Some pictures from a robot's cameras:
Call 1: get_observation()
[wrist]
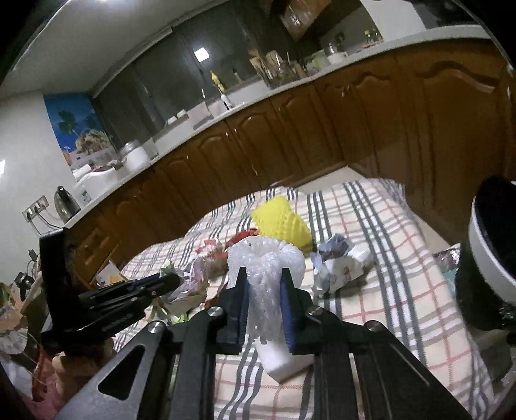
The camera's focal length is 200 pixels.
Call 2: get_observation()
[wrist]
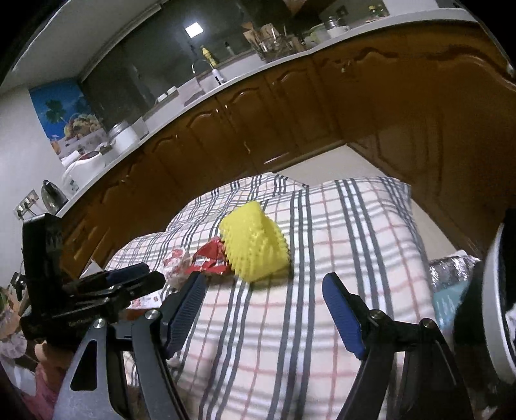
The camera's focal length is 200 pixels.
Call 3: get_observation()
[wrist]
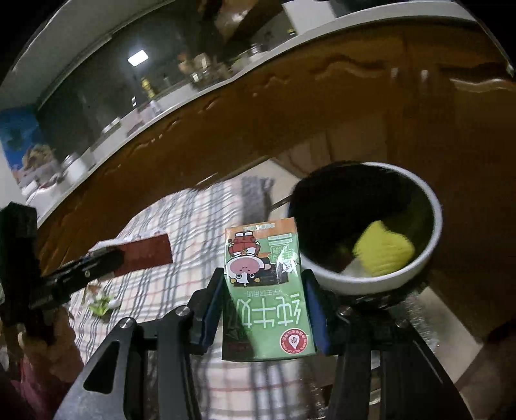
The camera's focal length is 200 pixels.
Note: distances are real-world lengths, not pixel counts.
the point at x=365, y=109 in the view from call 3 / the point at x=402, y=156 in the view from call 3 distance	16 centimetres.
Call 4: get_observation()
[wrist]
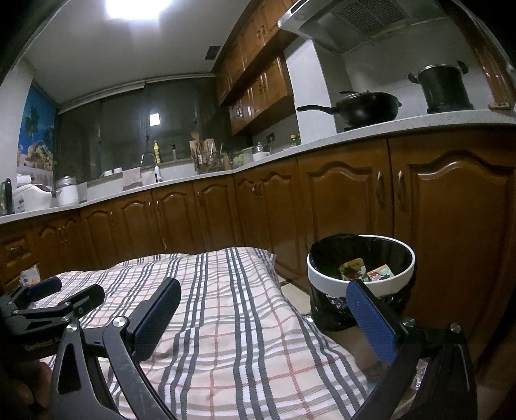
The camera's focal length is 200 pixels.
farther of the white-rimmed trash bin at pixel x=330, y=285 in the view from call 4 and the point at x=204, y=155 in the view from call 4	The point at x=204, y=155 in the view from call 4.
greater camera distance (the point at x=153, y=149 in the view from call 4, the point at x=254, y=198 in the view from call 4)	The point at x=153, y=149 in the view from call 4.
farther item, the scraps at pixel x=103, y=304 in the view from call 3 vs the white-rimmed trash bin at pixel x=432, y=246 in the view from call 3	The scraps.
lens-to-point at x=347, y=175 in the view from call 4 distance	63 centimetres.
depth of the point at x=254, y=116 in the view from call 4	164 centimetres.
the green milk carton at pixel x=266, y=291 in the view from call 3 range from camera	10 centimetres.
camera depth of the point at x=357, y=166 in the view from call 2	111 centimetres.
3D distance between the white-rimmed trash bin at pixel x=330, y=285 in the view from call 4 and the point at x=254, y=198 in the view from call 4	115 centimetres.
